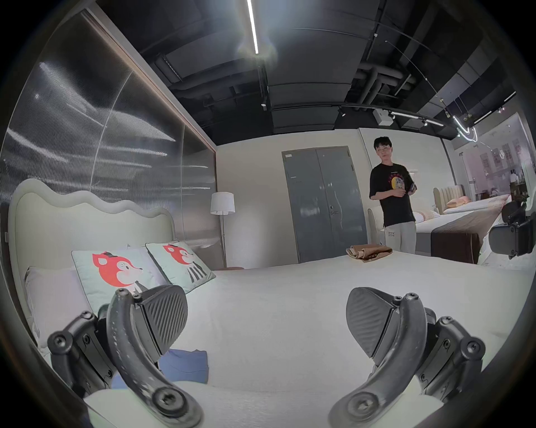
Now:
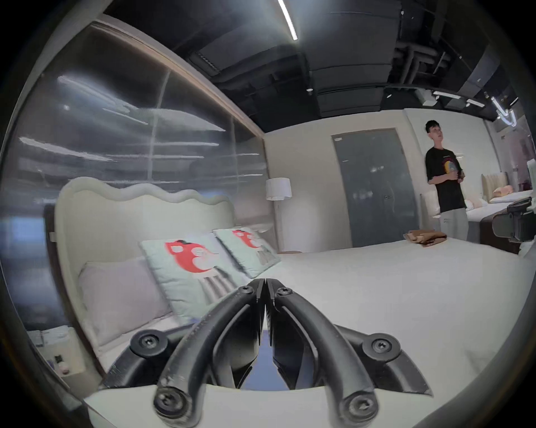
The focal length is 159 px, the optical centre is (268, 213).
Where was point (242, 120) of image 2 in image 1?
[195, 131]
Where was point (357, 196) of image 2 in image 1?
[304, 212]
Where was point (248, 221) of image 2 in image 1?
[190, 236]
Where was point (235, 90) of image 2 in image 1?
[193, 99]
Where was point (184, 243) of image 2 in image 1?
[109, 256]
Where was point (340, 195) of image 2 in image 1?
[287, 211]
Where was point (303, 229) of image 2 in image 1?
[249, 244]
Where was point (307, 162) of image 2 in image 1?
[256, 178]
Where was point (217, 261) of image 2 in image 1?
[140, 276]
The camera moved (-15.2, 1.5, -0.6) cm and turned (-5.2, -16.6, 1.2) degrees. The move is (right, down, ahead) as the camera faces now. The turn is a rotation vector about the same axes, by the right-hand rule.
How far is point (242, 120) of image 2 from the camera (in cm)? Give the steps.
In image 1: (195, 131)
Lens distortion: too large to triangulate
Depth by eye ≈ 240.4 cm
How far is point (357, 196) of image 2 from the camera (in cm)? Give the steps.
In image 1: (304, 212)
Lens distortion: too large to triangulate
Depth by eye ≈ 258.1 cm
